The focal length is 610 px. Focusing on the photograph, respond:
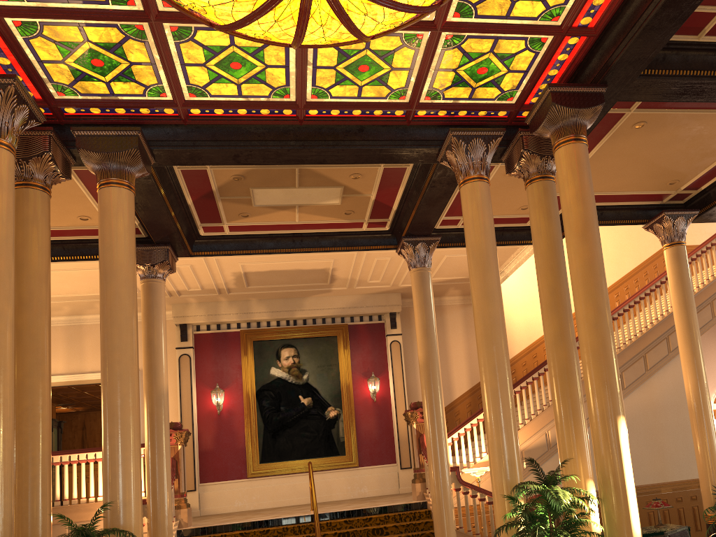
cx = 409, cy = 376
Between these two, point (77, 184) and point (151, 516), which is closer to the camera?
point (77, 184)

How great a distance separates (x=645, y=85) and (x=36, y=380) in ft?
22.5

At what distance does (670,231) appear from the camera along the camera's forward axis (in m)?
10.2

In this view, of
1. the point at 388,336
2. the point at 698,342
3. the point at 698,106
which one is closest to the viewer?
the point at 698,106

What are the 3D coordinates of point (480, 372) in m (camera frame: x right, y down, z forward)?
(0.84, -0.05, 6.82)

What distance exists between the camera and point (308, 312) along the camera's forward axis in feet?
46.9

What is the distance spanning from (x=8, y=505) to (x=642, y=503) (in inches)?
406

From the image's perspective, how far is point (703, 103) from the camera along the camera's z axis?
7.48 meters

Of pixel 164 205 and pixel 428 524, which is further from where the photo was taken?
pixel 428 524

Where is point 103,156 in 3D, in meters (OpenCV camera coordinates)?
(-3.13, -2.26, 6.24)

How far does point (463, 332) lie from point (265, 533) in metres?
7.75

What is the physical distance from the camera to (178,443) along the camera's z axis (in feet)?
33.6

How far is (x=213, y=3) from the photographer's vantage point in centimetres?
462

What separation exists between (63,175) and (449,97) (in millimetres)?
4241

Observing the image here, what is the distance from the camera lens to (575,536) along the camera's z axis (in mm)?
5835

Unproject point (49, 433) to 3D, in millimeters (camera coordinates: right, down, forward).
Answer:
(-3480, 552, 5958)

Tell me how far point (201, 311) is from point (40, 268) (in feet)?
25.7

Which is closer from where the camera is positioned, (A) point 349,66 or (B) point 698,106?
(A) point 349,66

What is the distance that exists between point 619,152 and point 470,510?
6357 mm

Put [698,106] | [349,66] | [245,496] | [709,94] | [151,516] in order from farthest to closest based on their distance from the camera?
[245,496] > [151,516] > [698,106] > [709,94] > [349,66]

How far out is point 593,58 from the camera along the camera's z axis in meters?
6.27

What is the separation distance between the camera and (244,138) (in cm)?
685

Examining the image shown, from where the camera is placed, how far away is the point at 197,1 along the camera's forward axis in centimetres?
465
